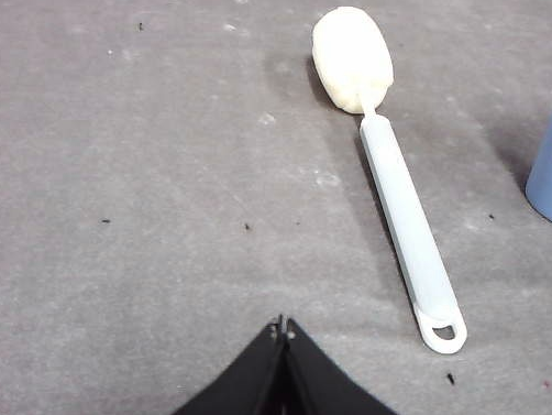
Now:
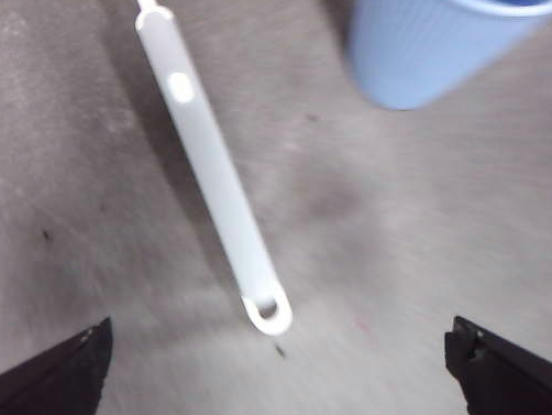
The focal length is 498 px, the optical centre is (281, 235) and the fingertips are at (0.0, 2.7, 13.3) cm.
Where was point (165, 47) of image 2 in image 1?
[380, 138]
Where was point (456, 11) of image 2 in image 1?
out of view
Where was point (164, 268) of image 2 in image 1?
[341, 274]
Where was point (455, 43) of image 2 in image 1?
out of view
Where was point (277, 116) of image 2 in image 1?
[459, 207]
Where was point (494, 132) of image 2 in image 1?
out of view
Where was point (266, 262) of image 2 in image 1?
[445, 290]
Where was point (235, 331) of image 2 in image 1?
[403, 343]
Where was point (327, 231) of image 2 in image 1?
[505, 294]
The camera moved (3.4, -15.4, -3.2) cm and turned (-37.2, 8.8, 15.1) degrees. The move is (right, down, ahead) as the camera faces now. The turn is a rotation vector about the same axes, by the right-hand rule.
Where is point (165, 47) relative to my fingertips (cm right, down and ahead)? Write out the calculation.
Same point in image 1: (380, 138)
Lens distortion: small
With the camera's turn undone = (380, 138) rotated by (37.2, -8.8, -15.1) degrees = (229, -339)
Shift in y = -339 - 47 = -386 px
Pixels from centre = -339 - 235 = -574 px
Depth = (focal length × move down - pixels from centre × move ahead) / shift = (498 × (-15.4) - (-574) × (-3.2)) / (-386) = (-7669.2 - 1836.8) / (-386) = -9506 / (-386) = 24.6 cm
Right of the camera = (x - centre x) × depth / focal length = (165 - 281) × 24.6 / 498 = -5.7 cm
Down from the camera = (y - centre y) × depth / focal length = (47 - 235) × 24.6 / 498 = -9.3 cm
Offset = (right, down, depth) - fingertips = (-5.7, -9.3, 24.6) - (0.0, 2.7, 13.3) = (-5.7, -12.0, 11.3) cm
Between the fingers? no
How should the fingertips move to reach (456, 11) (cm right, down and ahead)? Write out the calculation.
Same point in image 1: out of view, so can't triangulate
Estimated depth ≈ 16.7 cm
Right of the camera = (x - centre x) × depth / focal length = (456 - 281) × 16.7 / 498 = 5.9 cm
Down from the camera = (y - centre y) × depth / focal length = (11 - 235) × 16.7 / 498 = -7.5 cm
Offset = (right, down, depth) - fingertips = (5.9, -7.5, 16.7) - (0.0, 2.7, 13.3) = (5.9, -10.2, 3.4) cm
Between the fingers? no
